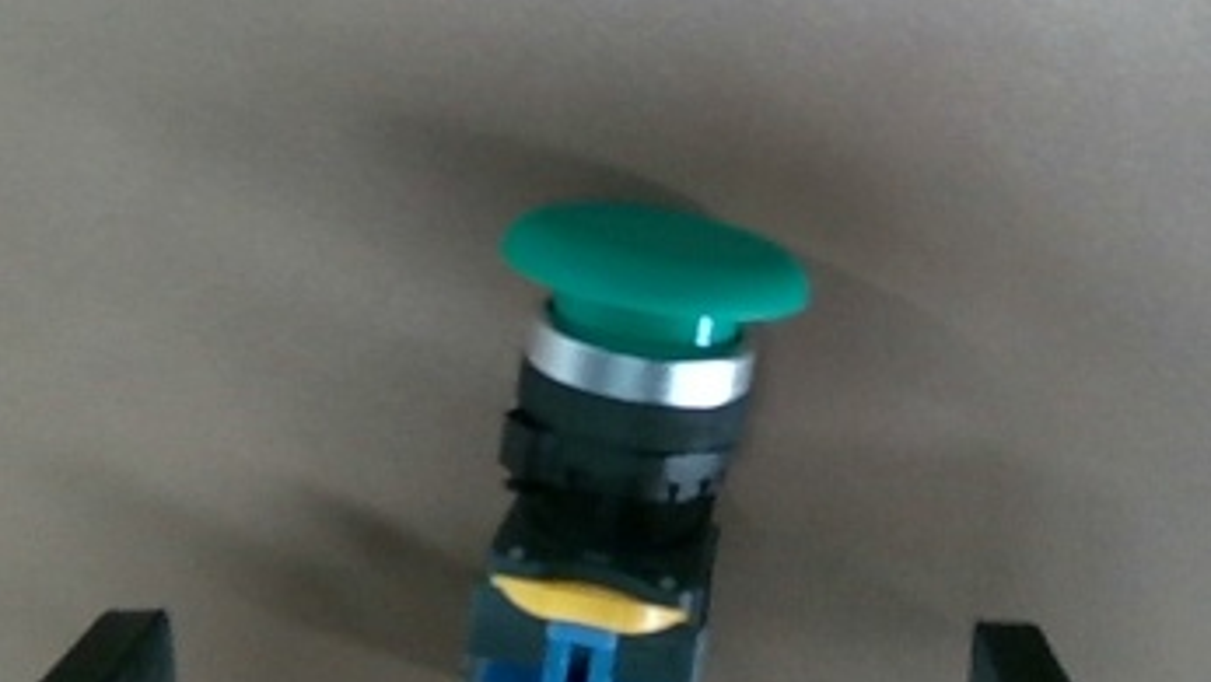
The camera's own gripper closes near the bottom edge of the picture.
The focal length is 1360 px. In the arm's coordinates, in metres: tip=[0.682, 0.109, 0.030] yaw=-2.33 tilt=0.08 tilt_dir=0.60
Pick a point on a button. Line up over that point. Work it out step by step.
Button: at (614, 473)
Where the gripper would land: (584, 655)
Error right in the picture ~ 0.003 m
Error up in the picture ~ 0.023 m
Picture right, in the arm's axes = (cos(yaw), sin(yaw)) = (cos(-2.33), sin(-2.33)) = (-0.688, -0.725)
Picture up, in the arm's axes = (-sin(yaw), cos(yaw)) = (0.725, -0.688)
Move = error right * picture right + error up * picture up = 0.003 * (-0.688, -0.725) + 0.023 * (0.725, -0.688) = (0.015, -0.018) m
Goal = tip + move = (0.682, 0.109) + (0.015, -0.018) = (0.697, 0.091) m
Length of the move = sqrt(0.015**2 + (-0.018)**2) = 0.023 m
Already lined up (within 0.02 m)? 0.023 >= 0.02, so no
